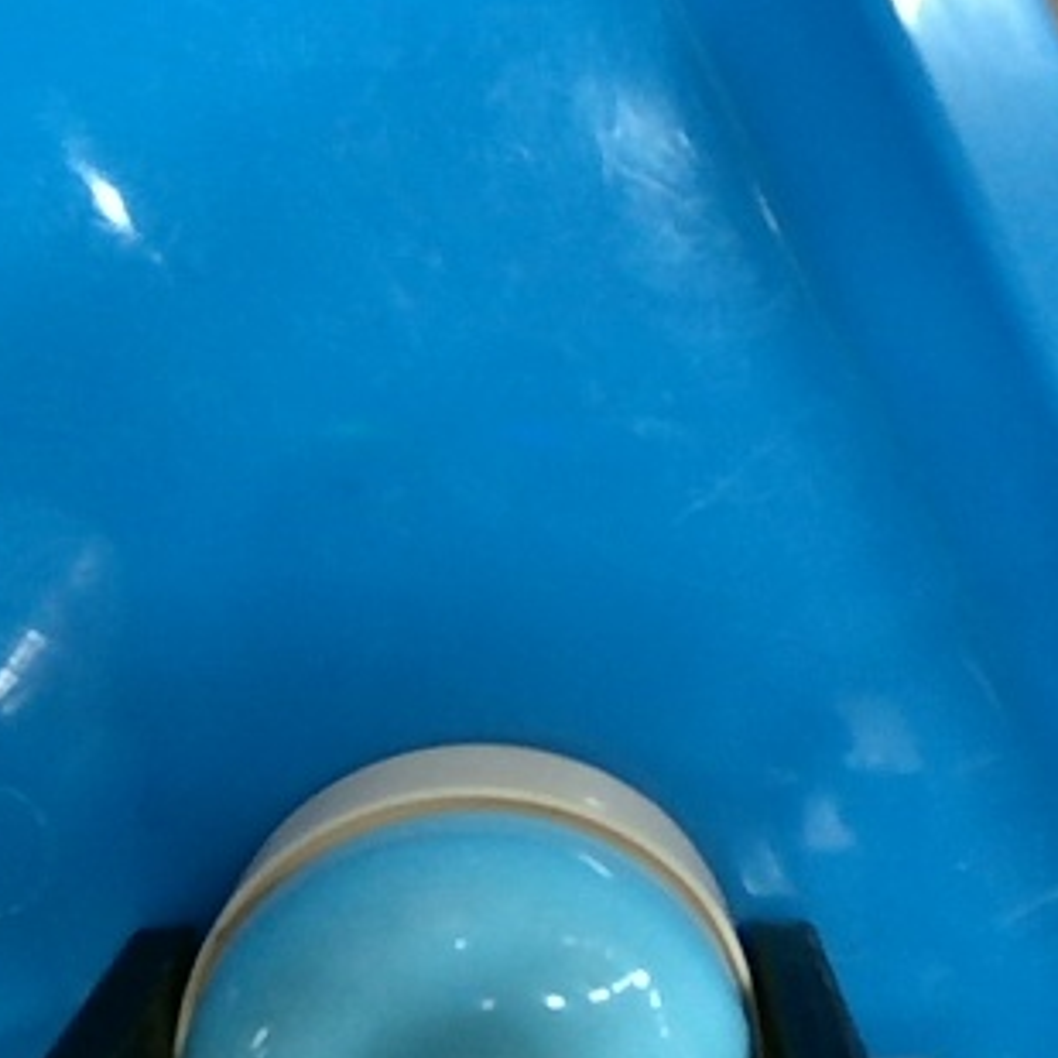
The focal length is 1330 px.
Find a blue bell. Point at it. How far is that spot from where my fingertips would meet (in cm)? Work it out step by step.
Where the fingertips would meet: pixel (471, 977), depth ≈ 16.4 cm
Blue bell: pixel (470, 1039), depth ≈ 11.5 cm
Forward = object depth − fingertip depth = 11.5 − 16.4 = -4.9 cm
Right of the fingertips ≈ 0.3 cm
Down from the fingertips ≈ -1.2 cm
Straight-line distance = √(forward² + right² + down²) = √((-4.9)² + 0.3² + (-1.2)²) = 5.1 cm
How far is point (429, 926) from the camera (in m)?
0.12
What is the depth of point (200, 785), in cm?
15.5
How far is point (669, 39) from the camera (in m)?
0.14
